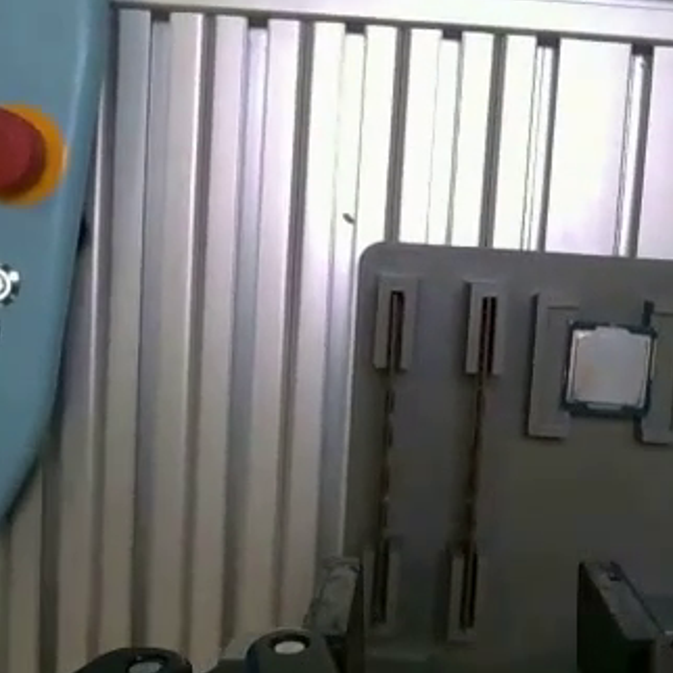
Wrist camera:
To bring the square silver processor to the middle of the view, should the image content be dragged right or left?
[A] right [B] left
[B]
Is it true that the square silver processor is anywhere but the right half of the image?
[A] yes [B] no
[B]
